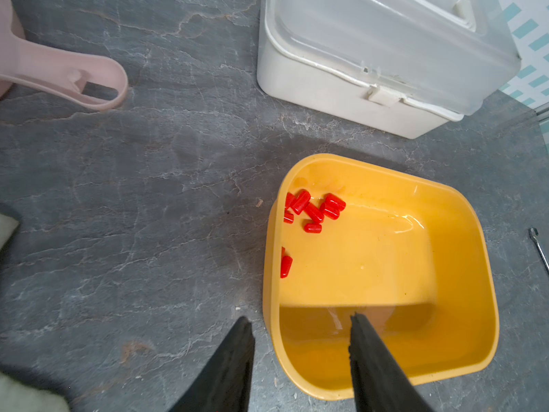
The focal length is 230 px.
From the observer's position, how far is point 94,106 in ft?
0.545

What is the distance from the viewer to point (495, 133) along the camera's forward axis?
428mm

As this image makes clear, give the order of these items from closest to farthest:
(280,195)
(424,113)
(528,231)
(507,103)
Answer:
1. (280,195)
2. (424,113)
3. (528,231)
4. (507,103)

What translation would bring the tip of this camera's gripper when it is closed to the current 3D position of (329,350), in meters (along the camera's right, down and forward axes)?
(0.041, 0.074, 0.110)

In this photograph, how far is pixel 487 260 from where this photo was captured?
22.6 cm

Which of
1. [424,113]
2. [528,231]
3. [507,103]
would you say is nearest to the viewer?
[424,113]

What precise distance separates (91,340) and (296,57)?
251 mm

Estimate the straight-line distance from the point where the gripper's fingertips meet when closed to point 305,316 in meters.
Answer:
0.128

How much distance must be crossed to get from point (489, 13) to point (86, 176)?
39.9 centimetres

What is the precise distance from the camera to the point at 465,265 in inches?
9.60

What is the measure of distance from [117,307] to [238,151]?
5.96 inches

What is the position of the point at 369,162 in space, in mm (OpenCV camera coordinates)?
(125, -54, 288)

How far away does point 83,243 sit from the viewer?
18.1cm

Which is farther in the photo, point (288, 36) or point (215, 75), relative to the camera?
point (215, 75)

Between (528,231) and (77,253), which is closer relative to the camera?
(77,253)

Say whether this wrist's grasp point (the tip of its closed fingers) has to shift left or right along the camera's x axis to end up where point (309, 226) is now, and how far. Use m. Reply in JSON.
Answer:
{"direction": "right", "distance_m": 0.027}

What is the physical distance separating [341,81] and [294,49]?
0.058 m

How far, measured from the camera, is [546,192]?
1.478 feet

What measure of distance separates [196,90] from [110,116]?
0.252 ft

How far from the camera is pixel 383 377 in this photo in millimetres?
62

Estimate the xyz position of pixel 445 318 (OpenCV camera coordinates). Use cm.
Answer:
(20.0, 12.3, 25.1)

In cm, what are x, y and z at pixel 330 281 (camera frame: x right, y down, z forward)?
(5.8, 7.1, 23.0)

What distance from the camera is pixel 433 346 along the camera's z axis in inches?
8.88

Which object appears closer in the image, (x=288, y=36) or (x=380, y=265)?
(x=288, y=36)

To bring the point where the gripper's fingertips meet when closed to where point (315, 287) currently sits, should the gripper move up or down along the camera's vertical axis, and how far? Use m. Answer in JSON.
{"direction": "down", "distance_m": 0.026}

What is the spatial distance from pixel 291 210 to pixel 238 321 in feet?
0.490

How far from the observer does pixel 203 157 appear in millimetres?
222
